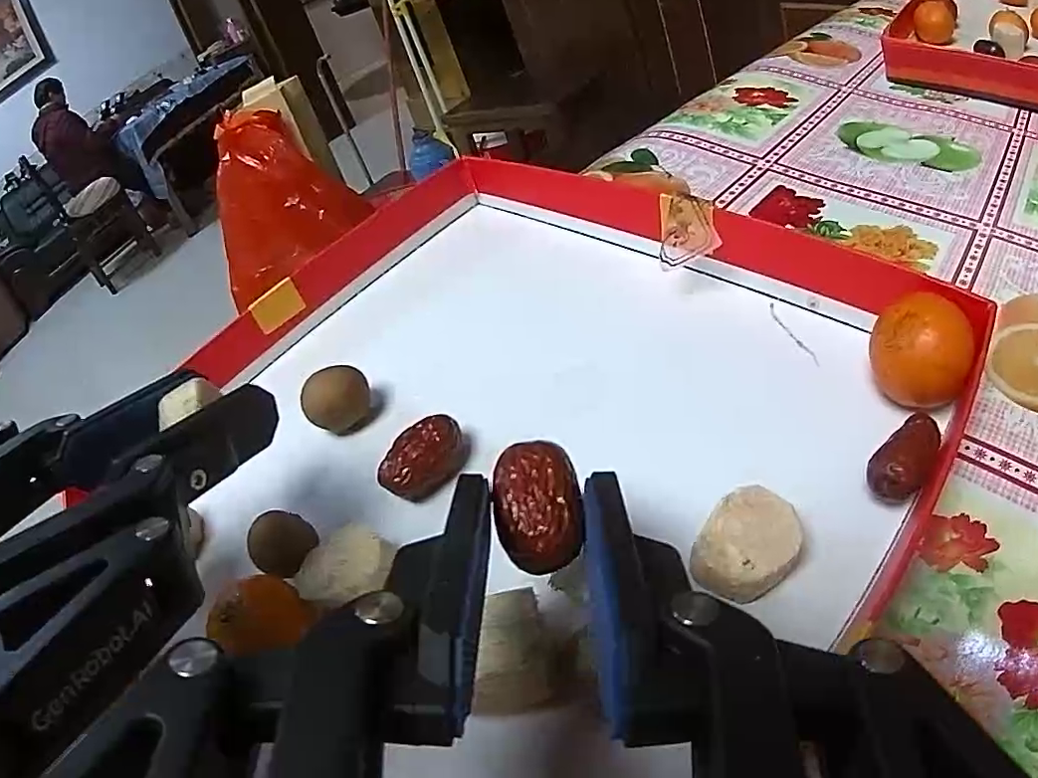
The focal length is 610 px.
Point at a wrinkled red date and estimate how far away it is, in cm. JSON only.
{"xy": [536, 505], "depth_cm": 11.3}
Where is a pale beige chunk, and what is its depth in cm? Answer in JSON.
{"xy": [188, 399], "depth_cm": 15.0}
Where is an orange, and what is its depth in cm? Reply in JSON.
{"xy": [925, 349], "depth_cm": 14.5}
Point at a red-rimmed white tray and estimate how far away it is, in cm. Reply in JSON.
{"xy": [569, 182], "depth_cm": 27.2}
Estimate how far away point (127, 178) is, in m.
2.904
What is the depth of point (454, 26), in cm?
187.5
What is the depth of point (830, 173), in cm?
27.8
